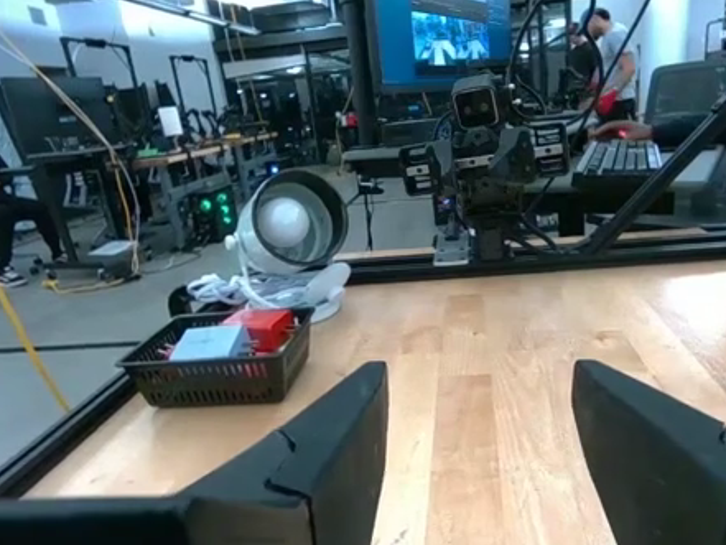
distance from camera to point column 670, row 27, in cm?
373.1 cm
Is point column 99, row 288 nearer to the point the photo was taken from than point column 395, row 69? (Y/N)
N
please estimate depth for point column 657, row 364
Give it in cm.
44.5 cm
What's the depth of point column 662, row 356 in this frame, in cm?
45.9 cm
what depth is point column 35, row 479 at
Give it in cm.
43.0 cm
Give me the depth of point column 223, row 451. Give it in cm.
42.9 cm
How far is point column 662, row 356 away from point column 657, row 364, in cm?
2.0 cm
